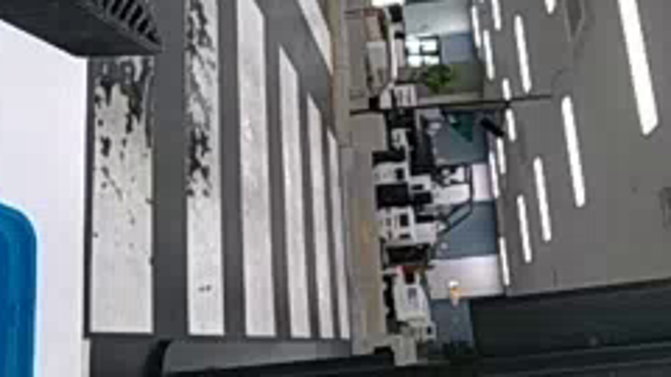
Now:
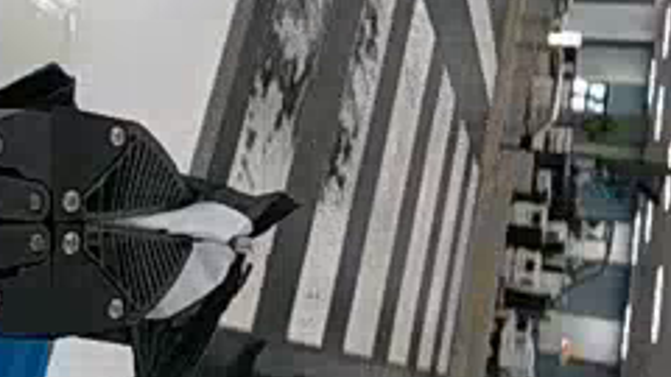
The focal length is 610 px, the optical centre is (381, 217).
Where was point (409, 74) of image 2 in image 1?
[246, 57]
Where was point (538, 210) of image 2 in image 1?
[400, 167]
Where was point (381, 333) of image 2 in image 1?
[279, 313]
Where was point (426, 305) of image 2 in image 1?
[316, 278]
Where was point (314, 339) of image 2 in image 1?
[216, 329]
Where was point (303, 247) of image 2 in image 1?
[183, 242]
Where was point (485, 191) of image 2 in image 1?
[345, 159]
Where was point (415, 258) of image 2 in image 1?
[294, 234]
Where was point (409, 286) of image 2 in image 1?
[295, 262]
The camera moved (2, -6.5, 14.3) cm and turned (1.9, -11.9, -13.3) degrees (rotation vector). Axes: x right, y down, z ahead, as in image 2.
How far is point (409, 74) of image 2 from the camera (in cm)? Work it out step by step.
Match in image 1: (246, 57)
Lens distortion: small
Without the rotation = (246, 57) rotated by (-1.9, 11.9, 13.3) degrees = (411, 69)
Shift in y = 69 − 74 = -5 px, too small to triangulate
Depth by eye ≈ 376.1 cm
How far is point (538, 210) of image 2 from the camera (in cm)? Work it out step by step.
Match in image 1: (400, 167)
Lens distortion: small
Without the rotation = (400, 167) rotated by (-1.9, 11.9, 13.3) degrees = (537, 207)
Shift in y = 207 − 210 = -3 px, too small to triangulate
Depth by eye ≈ 936.1 cm
